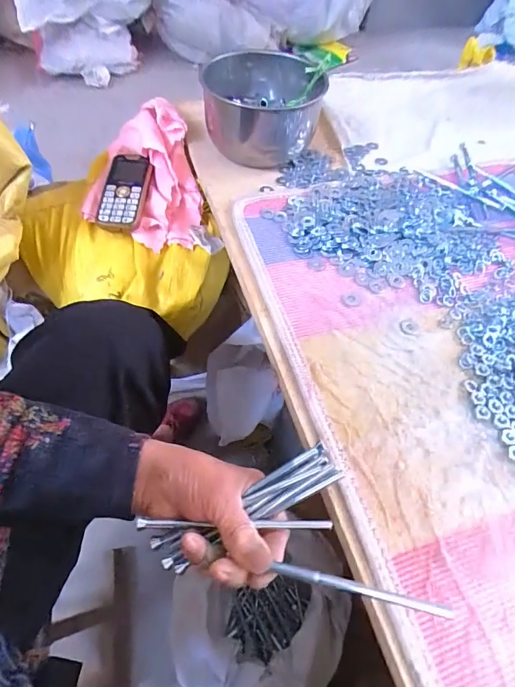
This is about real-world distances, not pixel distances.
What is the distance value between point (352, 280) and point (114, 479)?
317 millimetres

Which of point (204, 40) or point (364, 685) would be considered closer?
point (364, 685)

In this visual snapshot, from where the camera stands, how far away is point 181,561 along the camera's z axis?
1.004 feet

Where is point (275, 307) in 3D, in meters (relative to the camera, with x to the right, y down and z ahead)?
(0.019, -0.037, 0.415)

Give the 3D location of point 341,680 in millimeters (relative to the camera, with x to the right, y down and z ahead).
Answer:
(124, 494, 588)

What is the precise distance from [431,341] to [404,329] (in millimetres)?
31

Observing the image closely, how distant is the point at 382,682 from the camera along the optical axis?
569mm

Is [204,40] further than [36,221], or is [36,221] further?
[204,40]

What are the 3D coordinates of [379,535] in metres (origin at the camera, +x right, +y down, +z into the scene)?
(0.092, 0.146, 0.305)

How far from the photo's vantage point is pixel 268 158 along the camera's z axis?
54.8cm

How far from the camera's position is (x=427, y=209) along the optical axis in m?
0.532

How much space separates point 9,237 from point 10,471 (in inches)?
11.39

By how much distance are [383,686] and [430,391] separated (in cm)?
47.6

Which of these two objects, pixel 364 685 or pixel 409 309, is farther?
pixel 364 685

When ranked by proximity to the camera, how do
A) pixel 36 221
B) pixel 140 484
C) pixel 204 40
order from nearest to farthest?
1. pixel 140 484
2. pixel 36 221
3. pixel 204 40

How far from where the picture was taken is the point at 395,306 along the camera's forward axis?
0.442m

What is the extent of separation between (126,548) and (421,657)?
602 millimetres

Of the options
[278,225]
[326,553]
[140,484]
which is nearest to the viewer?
[140,484]

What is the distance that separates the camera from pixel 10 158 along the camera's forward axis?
17.00 inches

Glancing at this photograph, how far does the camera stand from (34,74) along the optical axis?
1.446 m

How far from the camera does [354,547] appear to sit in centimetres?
30.6

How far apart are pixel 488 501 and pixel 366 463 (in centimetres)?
10.2

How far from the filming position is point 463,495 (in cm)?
32.9
